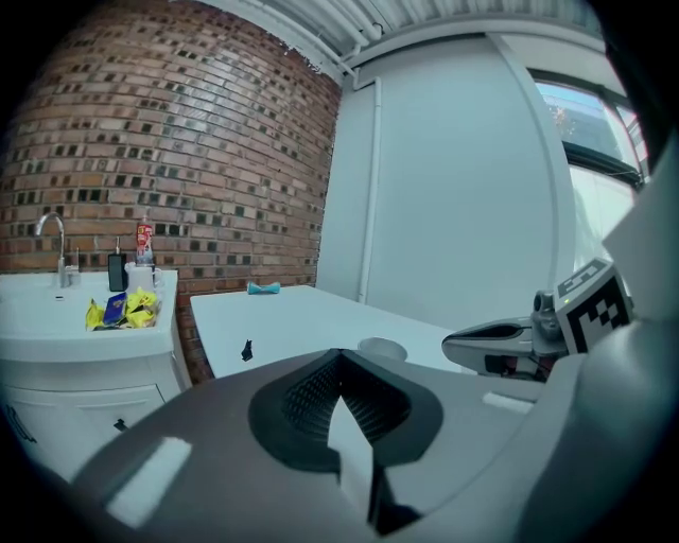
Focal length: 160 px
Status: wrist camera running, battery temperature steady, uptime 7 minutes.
**Question:** Identify the one closer to the camera: the cup at <381, 347> or the spot at <300, 309>.
**Answer:** The cup at <381, 347>.

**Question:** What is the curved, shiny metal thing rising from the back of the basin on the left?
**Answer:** A faucet

**Question:** Compute the depth difference, the spot at <370, 282> minus the spot at <257, 361>. I need it in centimeters. Don't use digits.
**Answer:** Sixty-three centimetres.

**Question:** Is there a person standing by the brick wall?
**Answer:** No, nobody is standing by the brick wall.

**Question:** If you measured straight from the spot at <370, 282> to the white table at <281, 317> with a ruler, what would you get in centimeters? Don't use digits.
**Answer:** Fifty-six centimetres.

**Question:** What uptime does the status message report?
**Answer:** 7 minutes

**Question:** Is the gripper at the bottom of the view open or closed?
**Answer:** The gripper looks closed or nearly closed.

**Question:** How far away from the viewer does the white table at <281, 317> sit in centimeters? Don't use digits.
**Answer:** Forty-seven centimetres.

